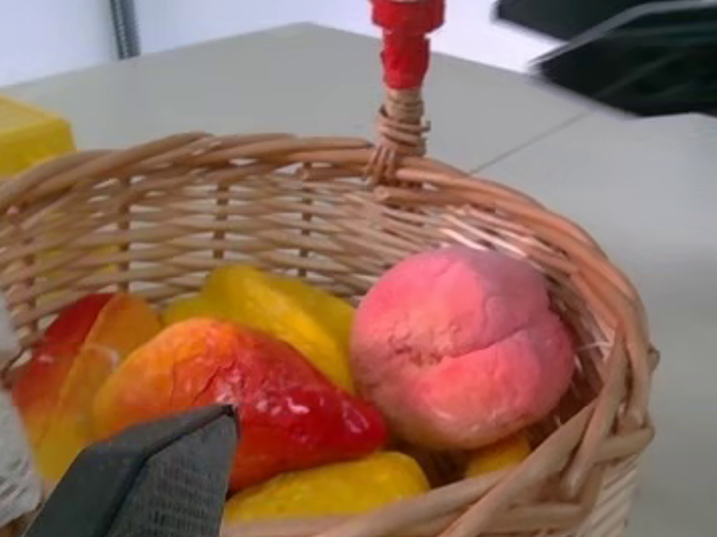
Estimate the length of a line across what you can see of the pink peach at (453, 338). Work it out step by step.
True span ≈ 5.7 cm
Endpoints: (413, 256), (501, 437)
Apparent span = √((501 - 413)² + (437 - 256)²) = 201 px
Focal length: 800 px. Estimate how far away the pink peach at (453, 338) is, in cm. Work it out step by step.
Depth = focal length · true span / apparent span = 800 · 5.7 / 201 = 22.7 cm
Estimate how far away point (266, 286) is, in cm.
26.4
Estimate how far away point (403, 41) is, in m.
0.243
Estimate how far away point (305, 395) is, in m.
0.207
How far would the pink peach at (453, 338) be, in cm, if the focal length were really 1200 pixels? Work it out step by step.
Depth = focal length · true span / apparent span = 1200 · 5.7 / 201 = 34.0 cm
